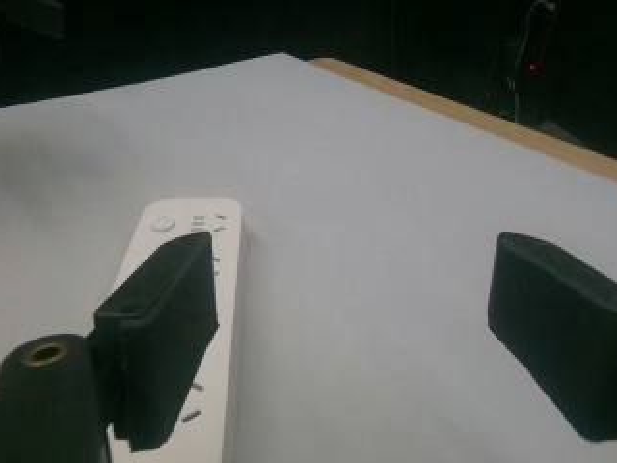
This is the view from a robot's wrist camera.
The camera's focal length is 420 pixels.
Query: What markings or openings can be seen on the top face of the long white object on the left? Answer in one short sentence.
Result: It has groups of short, narrow slots along its face.
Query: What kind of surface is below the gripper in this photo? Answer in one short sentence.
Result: It is a flat, pale white or grey tabletop.
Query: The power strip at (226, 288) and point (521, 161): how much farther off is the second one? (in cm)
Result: 20.3 centimeters.
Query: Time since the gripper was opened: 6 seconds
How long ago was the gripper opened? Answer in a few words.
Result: 6 seconds ago
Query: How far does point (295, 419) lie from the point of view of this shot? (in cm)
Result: 20.5 centimeters.
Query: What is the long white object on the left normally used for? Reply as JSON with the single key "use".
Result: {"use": "plugging in several electrical devices"}
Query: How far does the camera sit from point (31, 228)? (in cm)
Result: 31.4 centimeters.
